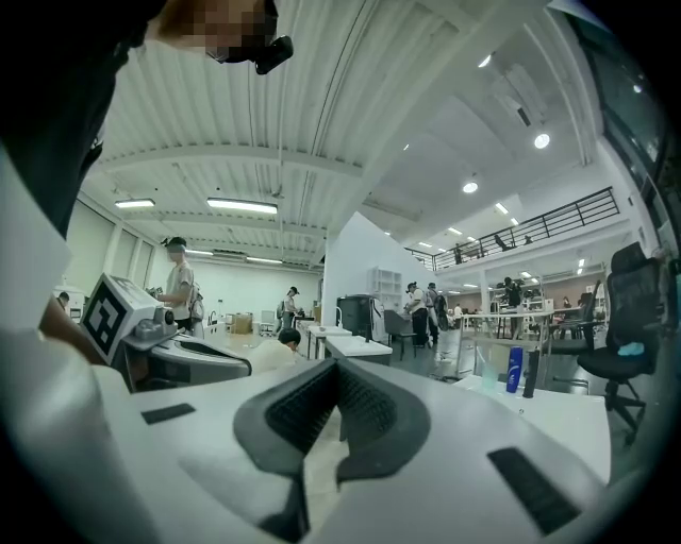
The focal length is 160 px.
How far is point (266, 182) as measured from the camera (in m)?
1.99

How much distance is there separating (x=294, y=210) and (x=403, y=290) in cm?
330.8

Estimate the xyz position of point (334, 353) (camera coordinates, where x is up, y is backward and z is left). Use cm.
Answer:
(-67.3, -130.7, 5.2)

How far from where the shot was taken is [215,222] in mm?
2723

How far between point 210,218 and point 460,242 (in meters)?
9.28

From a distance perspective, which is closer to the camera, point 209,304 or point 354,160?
point 354,160

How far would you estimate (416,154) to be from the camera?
12.437ft

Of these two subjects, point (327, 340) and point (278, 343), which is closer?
point (278, 343)

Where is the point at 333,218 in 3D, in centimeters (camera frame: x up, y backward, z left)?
(103.4, -279.7, 12.7)

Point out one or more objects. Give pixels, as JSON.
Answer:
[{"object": "bottle", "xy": [515, 371]}]

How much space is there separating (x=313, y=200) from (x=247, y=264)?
335.2cm

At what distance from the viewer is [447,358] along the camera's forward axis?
211.8 centimetres

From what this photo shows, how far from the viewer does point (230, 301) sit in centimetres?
429.6

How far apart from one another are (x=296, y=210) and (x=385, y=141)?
6.378 feet

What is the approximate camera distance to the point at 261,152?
1.41 meters

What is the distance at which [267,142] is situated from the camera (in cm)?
138.0

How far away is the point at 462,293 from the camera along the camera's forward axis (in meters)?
5.87

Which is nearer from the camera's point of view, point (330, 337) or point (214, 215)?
point (330, 337)
